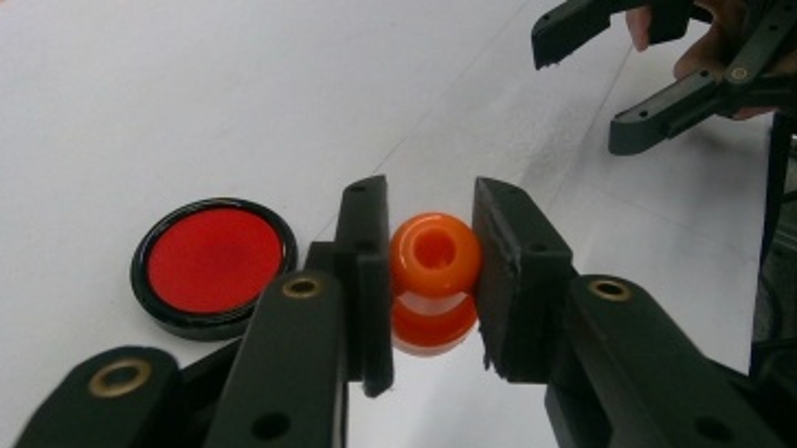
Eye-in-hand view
Query: In the horizontal range covered by the red disc and the orange plastic knob, is the orange plastic knob at the right or left end?
(a) right
(b) left
Result: a
Query: If this photo were rotated 90 degrees counterclockwise, would the orange plastic knob end up above or below the red disc?
(a) below
(b) above
Result: b
Query: Does the red disc miss out on being the more distant of it and the orange plastic knob from the lens?
(a) no
(b) yes
Result: a
